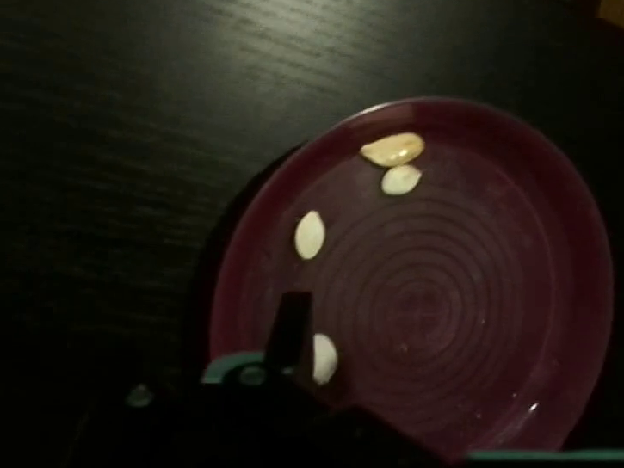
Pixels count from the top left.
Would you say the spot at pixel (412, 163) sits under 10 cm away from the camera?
nope
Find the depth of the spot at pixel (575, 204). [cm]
27.0 cm
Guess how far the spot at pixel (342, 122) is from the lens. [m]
0.230 m
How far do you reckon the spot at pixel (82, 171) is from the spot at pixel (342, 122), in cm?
9.2 cm
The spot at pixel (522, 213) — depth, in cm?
27.9 cm
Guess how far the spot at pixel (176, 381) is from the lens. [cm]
24.3 cm
